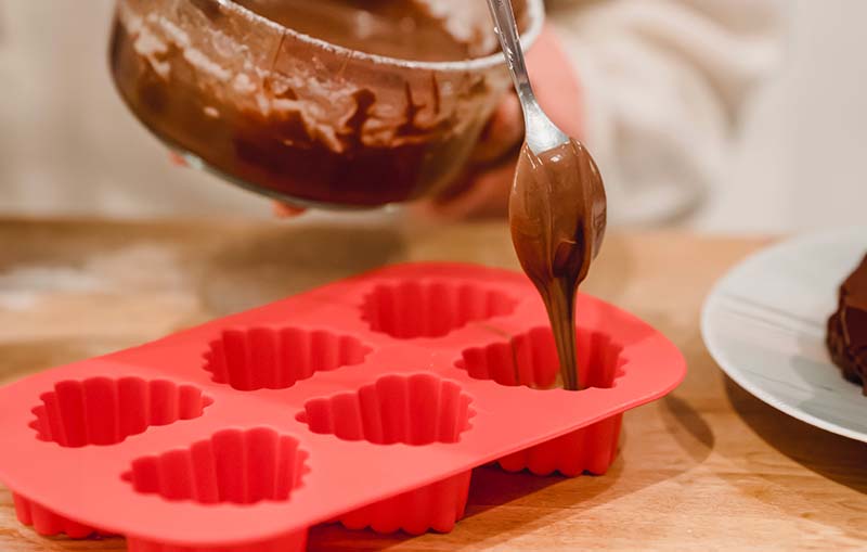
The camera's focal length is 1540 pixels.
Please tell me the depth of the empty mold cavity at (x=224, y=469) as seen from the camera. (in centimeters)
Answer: That's 57.5 cm.
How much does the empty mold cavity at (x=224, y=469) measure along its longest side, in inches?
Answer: Around 2.7 in long.
